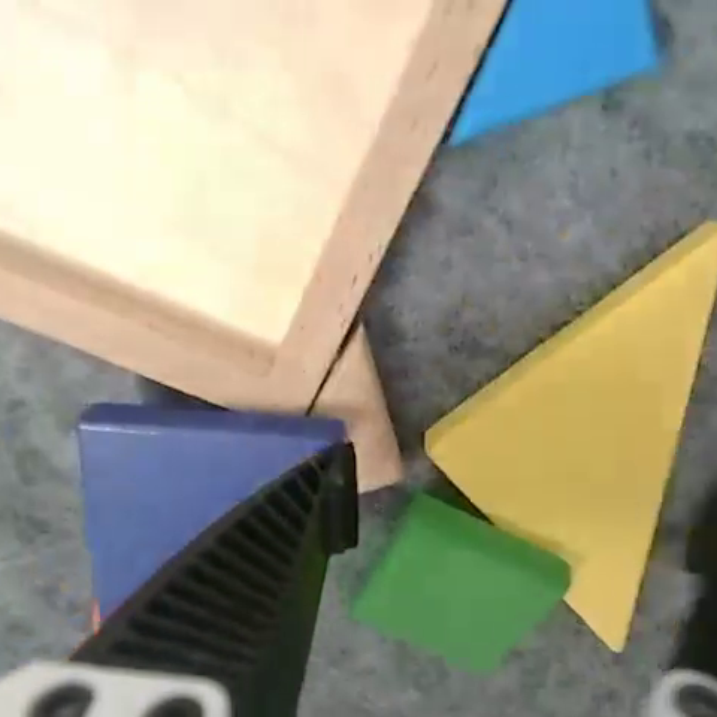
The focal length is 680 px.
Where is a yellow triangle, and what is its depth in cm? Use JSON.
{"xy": [593, 426], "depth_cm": 13.2}
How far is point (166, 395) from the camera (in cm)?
13.4
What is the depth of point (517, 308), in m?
0.130
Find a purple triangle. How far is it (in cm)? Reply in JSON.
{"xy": [182, 481], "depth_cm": 12.4}
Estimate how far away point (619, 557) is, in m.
0.144
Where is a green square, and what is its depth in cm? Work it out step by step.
Location: (459, 587)
Endpoints: (384, 553), (536, 625)
Apparent size = sqrt((536 - 384)**2 + (625 - 553)**2) = 168 px
Actual size ~ 3.7 cm
Distance from the camera = focal length * actual size / apparent size = 680 * 3.7 / 168 = 15.0 cm
